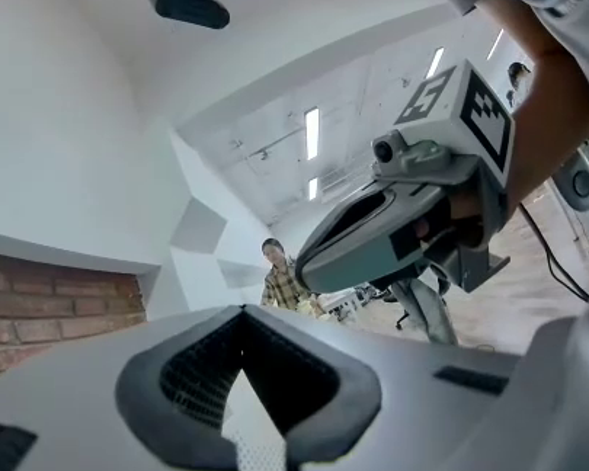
Operator: State how much farther from the camera the point at 230,172 is than the point at 175,258.
Robot: 240 centimeters.
Operator: From where this photo was taken, how far away is the point at 98,137?
Robot: 57 centimeters.
Operator: Can you tell me which is farther away, the point at 233,151 or the point at 320,211?
Robot: The point at 320,211.
